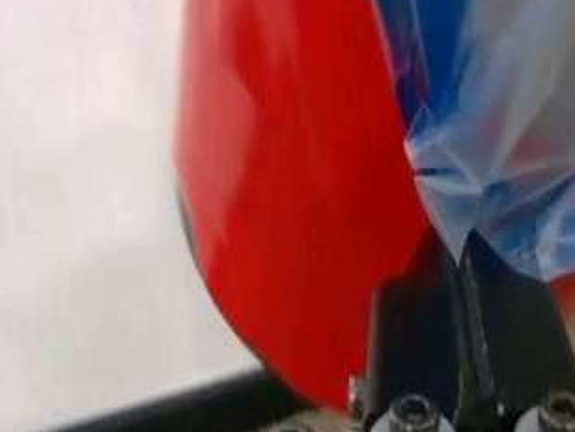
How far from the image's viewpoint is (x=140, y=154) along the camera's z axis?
17.48 inches

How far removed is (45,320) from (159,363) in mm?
86

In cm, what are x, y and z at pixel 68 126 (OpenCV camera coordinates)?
(-13.9, -4.2, 42.6)

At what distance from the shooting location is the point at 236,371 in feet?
1.722

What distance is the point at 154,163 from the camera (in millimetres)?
448

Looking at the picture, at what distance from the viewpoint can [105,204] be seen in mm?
450

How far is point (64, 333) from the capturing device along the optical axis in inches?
18.63

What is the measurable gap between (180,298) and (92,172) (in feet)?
0.320

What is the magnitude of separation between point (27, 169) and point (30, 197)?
1.5 centimetres

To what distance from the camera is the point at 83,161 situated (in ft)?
1.429

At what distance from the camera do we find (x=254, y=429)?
1.769 feet

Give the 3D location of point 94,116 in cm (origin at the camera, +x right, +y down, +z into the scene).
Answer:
(-12.3, -4.8, 42.8)

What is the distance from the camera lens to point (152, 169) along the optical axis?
45.0 centimetres

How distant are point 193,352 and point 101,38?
0.197 m

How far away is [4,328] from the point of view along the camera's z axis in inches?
18.11

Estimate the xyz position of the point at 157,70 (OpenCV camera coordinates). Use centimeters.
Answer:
(-8.3, -7.2, 42.8)
